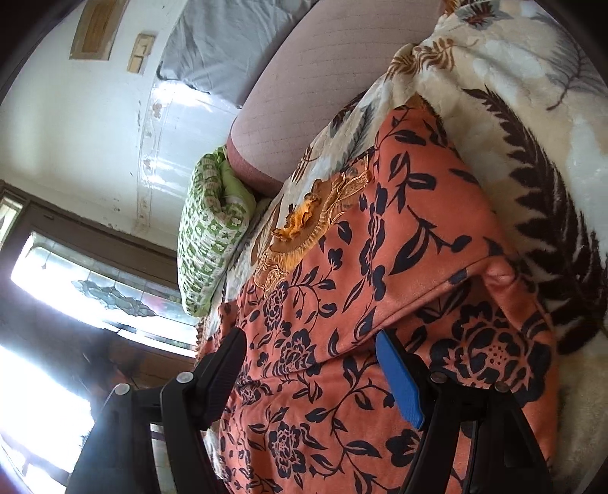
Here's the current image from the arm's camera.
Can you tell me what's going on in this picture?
Two dark gripper fingers are held over an orange garment with a black floral pattern, lying on a cream blanket with a dark leaf print.
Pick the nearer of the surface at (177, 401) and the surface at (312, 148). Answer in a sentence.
Of the surface at (177, 401) and the surface at (312, 148), the one in front from the camera's view is the surface at (177, 401).
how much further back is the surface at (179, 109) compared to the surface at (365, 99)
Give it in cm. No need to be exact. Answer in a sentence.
The additional distance from the camera to the surface at (179, 109), beyond the surface at (365, 99), is 31 centimetres.
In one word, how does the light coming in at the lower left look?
Overexposed
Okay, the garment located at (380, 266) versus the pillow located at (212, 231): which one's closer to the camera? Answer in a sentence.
Of the two, the garment located at (380, 266) and the pillow located at (212, 231), the one nearest the camera is the garment.
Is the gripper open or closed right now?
It's open.
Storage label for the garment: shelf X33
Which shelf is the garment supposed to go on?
Shelf X33
